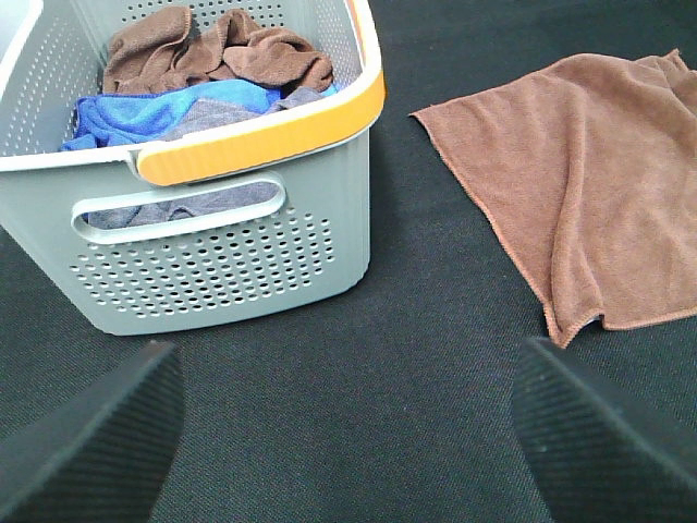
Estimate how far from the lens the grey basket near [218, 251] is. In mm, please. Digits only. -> 354
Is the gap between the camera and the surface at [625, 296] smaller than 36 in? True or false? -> True.
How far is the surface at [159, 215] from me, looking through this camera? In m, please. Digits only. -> 0.42
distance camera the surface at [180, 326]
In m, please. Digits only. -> 0.41
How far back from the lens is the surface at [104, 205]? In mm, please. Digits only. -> 305
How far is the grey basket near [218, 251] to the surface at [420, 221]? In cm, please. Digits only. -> 20
